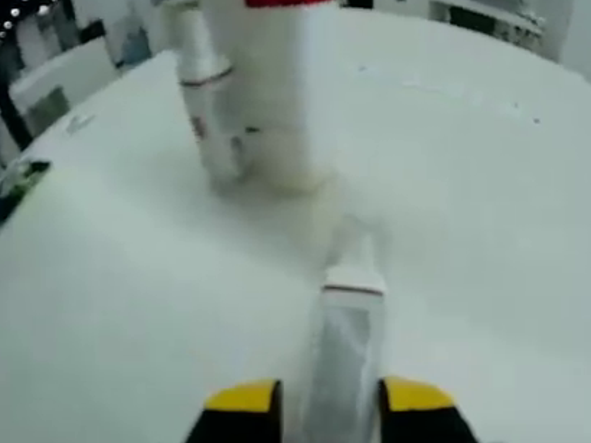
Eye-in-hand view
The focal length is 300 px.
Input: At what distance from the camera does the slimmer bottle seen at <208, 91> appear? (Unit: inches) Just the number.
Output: 5.8
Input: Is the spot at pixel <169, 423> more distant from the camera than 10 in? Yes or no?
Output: no
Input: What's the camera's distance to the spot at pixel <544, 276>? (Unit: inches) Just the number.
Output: 5.3
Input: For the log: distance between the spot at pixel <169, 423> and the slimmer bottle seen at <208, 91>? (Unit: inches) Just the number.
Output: 6.5
